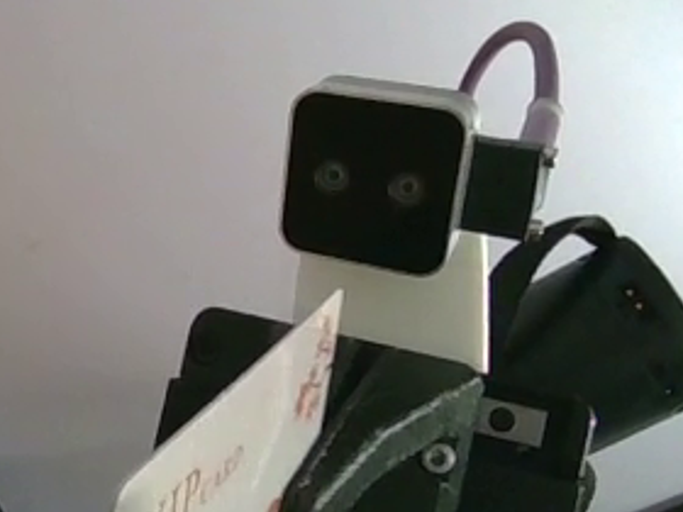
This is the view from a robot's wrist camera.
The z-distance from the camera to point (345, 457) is 6.6 in.
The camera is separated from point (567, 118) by 30.1 in.
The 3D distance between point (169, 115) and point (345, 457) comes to 23.8 in.
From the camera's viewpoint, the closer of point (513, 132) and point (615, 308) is point (615, 308).
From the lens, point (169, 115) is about 29.1 in away.
